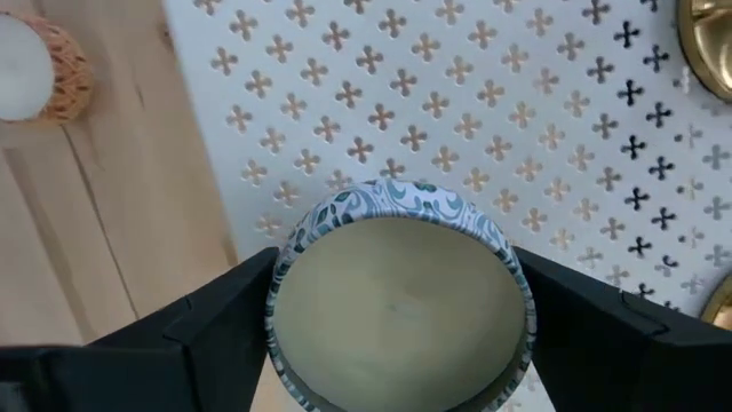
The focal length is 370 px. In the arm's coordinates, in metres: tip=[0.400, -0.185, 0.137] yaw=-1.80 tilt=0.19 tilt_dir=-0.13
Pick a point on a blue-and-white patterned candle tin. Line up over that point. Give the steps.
Blue-and-white patterned candle tin: at (399, 285)
Spot straight below the gripper: (400, 266)
Error right in the image ~ -0.003 m
Error up in the image ~ 0.007 m, ignoring height (the point only appears below the landing spot because of the viewpoint)
Image right, in the arm's axes = (cos(yaw), sin(yaw)) = (cos(-1.80), sin(-1.80)) = (-0.227, -0.974)
Image up, in the arm's axes = (-sin(yaw), cos(yaw)) = (0.974, -0.227)
Move = error right * image right + error up * image up = -0.003 * (-0.227, -0.974) + 0.007 * (0.974, -0.227) = (0.007, 0.001) m
New position = tip + move = (0.400, -0.185) + (0.007, 0.001) = (0.407, -0.184) m
Length of the move = sqrt(0.007**2 + 0.001**2) = 0.007 m
Lined up already (within 0.02 m)? 0.007 < 0.02, so yes
